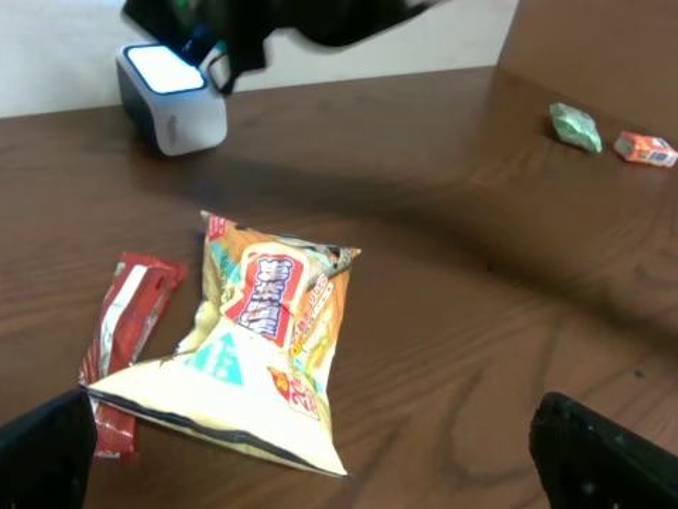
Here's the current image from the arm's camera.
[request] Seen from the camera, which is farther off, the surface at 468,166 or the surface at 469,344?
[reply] the surface at 468,166
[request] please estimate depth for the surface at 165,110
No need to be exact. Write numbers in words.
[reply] eighteen inches
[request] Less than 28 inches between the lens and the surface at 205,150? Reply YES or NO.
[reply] YES
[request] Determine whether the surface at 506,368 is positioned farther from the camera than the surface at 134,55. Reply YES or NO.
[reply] NO
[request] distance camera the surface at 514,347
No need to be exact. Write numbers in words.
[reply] fifteen inches
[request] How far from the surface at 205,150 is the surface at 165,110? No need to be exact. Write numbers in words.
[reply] three inches
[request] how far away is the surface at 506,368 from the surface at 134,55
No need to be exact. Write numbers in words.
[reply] nineteen inches
